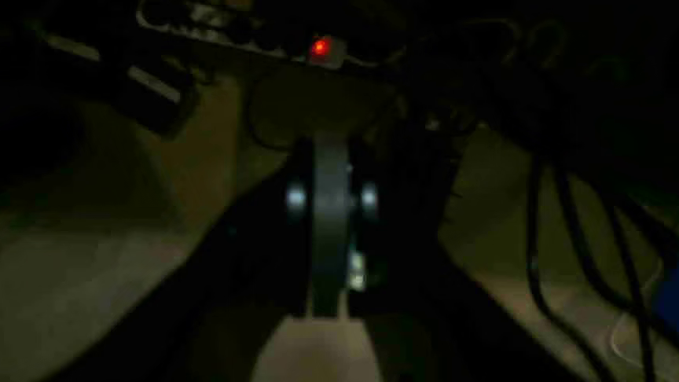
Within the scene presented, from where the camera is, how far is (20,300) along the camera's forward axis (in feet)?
0.66

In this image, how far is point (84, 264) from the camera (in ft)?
0.64

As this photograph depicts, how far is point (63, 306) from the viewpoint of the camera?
0.20 metres

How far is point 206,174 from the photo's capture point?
0.606ft

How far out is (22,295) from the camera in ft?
0.66

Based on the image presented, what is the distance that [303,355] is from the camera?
210 mm

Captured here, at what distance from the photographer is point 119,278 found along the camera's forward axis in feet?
0.65

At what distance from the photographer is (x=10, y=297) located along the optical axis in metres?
0.20
